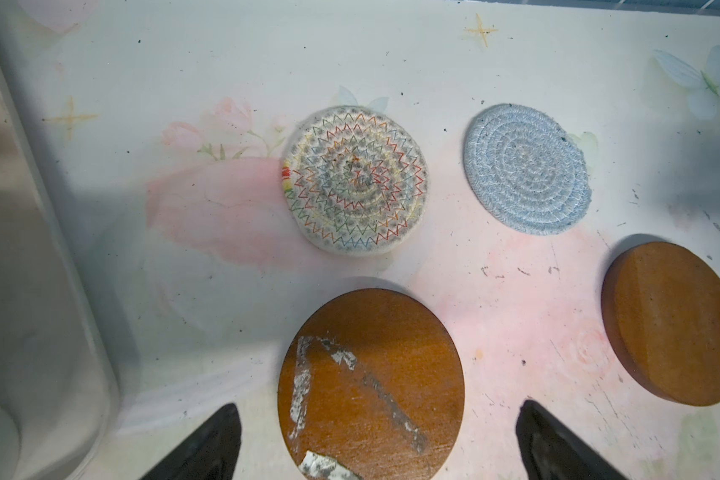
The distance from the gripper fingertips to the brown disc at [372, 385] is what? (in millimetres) 78 mm
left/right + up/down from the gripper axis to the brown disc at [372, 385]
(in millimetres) left by 2 mm / down by 55 mm
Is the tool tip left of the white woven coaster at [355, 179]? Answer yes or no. no
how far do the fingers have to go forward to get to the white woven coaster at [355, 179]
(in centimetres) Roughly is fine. 14 cm
